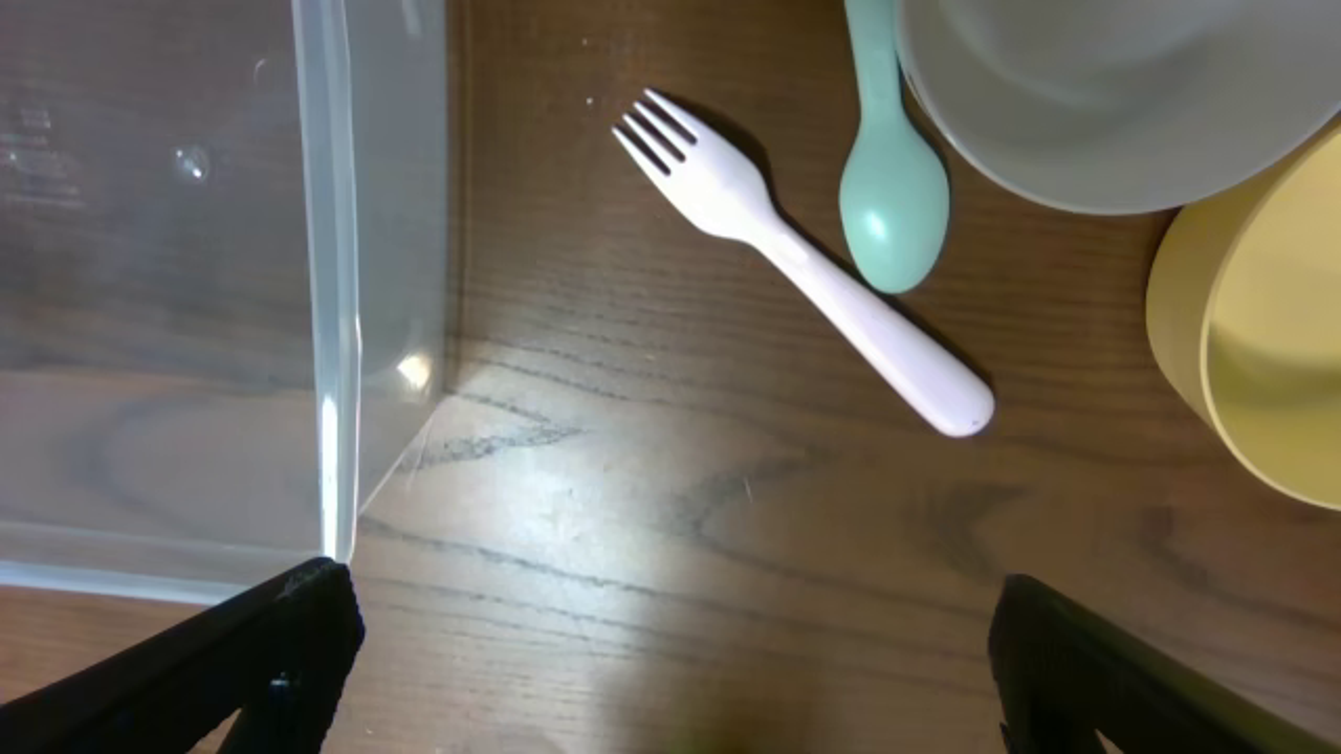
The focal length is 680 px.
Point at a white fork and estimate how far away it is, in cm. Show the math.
Pixel: (709, 181)
Edge pixels: (637, 112), (975, 432)
Apparent span = sqrt((975 - 637)^2 + (432 - 112)^2) = 465 px
Physical span ≈ 15.6 cm
Depth = focal length * physical span / apparent span = 680 * 15.6 / 465 = 22.8 cm
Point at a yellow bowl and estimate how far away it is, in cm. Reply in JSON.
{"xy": [1283, 315], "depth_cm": 21.9}
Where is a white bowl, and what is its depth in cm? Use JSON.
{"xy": [1128, 153], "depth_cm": 18.6}
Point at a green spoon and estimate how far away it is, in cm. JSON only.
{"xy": [895, 189], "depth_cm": 20.9}
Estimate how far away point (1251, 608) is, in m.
0.258
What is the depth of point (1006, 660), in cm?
9.1
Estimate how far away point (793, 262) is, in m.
0.223
